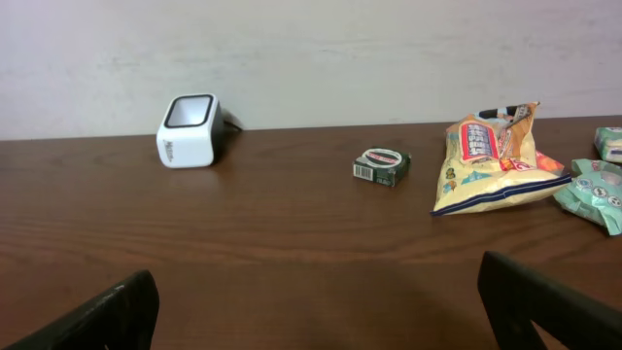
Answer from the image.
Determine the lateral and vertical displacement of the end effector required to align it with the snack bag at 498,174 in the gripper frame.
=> To center the snack bag at 498,174 on the tool axis, the gripper moves 8.3 in to the right and 2.9 in down.
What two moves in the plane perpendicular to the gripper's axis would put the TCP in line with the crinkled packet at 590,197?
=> The gripper should go 11.7 in to the right and 3.5 in down.
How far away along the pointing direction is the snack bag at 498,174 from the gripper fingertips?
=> Estimated 9.7 in.
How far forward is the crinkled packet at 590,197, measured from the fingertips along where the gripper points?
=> About 8.7 in along the axis.
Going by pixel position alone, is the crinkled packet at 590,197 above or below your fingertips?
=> The crinkled packet at 590,197 appears above the fingertips in the frame.
